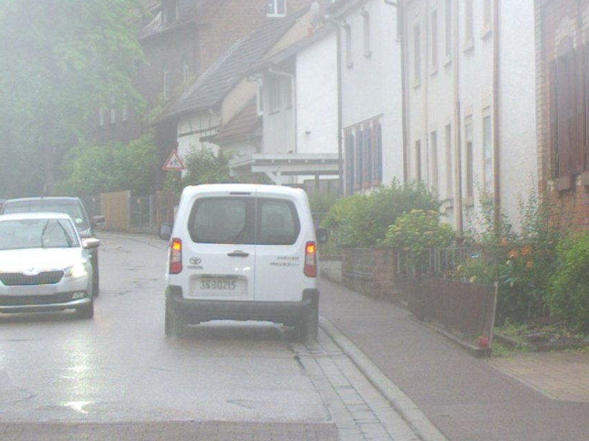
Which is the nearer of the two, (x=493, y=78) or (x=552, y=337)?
(x=552, y=337)

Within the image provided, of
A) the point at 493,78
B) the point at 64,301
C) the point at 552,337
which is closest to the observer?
the point at 552,337

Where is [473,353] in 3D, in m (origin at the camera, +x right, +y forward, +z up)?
(1.84, 24.71, -1.36)

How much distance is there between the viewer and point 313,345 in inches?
1089

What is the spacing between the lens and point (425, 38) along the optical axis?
53125 mm

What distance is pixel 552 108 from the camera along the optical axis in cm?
3658

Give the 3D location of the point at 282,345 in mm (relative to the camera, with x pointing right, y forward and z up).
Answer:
(-134, 27405, -1416)

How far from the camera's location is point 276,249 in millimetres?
26932

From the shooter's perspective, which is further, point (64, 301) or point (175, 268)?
point (64, 301)

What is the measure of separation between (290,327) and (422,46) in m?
33.2

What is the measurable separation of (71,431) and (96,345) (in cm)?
1051

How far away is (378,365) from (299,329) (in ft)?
14.9

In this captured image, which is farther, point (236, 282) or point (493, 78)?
point (493, 78)

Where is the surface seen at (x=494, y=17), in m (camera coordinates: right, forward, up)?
(3.34, 40.36, 3.38)

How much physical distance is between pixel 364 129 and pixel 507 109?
2847 cm

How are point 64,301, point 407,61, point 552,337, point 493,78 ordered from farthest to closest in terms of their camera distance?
point 407,61
point 493,78
point 64,301
point 552,337

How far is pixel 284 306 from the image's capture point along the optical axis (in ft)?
88.2

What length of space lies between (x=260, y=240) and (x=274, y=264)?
30 centimetres

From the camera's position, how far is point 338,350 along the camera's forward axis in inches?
1041

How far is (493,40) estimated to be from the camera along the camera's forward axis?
41833 mm

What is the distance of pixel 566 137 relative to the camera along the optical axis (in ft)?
107

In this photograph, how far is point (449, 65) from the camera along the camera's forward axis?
4900 cm

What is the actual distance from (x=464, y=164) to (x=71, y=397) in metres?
27.0
